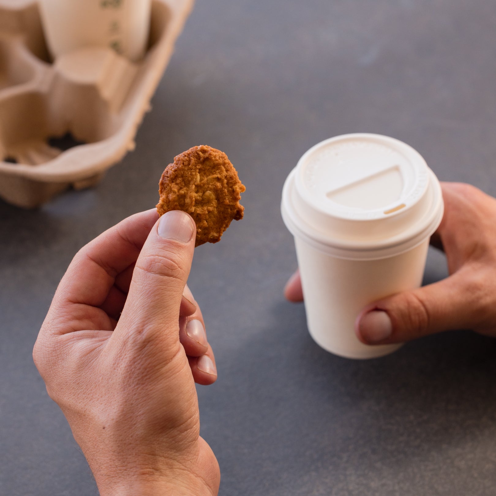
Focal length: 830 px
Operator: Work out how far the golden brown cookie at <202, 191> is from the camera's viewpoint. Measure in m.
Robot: approximately 0.397 m
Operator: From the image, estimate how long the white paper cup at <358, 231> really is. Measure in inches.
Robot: approximately 4.8 in
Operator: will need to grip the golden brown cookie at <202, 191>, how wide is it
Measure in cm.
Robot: approximately 4.2 cm
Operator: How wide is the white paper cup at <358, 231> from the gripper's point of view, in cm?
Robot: approximately 8.0 cm
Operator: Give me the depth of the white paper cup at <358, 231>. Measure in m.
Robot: approximately 0.434 m
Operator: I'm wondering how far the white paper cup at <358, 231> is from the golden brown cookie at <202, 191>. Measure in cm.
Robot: approximately 8.9 cm
